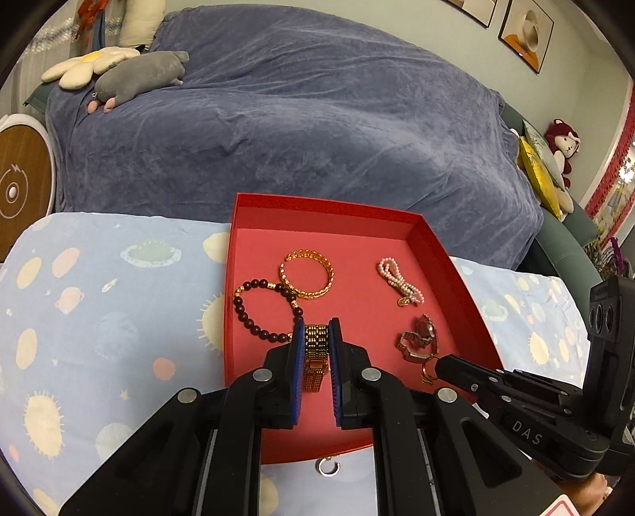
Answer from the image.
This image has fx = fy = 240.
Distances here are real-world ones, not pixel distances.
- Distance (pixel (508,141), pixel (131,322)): 175.0 cm
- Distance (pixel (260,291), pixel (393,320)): 13.9 cm
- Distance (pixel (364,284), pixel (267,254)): 11.1 cm
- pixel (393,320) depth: 24.6 cm
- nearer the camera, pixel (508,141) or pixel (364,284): Pixel (364,284)
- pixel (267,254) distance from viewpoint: 26.1 cm
